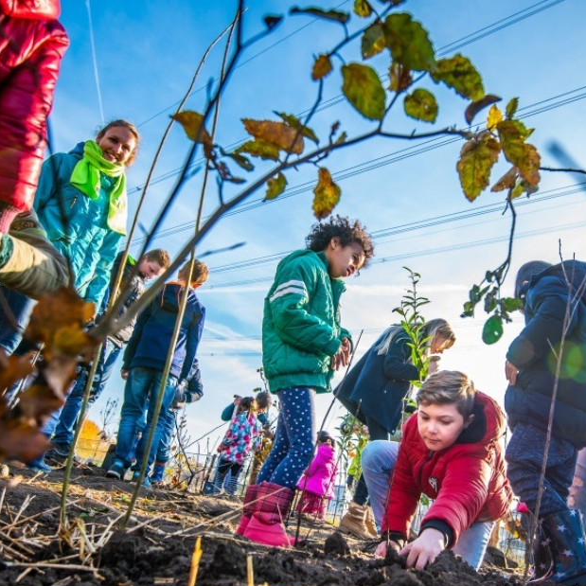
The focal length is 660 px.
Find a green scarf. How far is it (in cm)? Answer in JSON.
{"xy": [93, 183], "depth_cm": 276.8}
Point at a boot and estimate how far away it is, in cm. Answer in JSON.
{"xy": [569, 550], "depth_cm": 211.2}
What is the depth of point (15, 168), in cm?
129.3
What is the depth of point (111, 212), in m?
2.867
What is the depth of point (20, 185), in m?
1.300
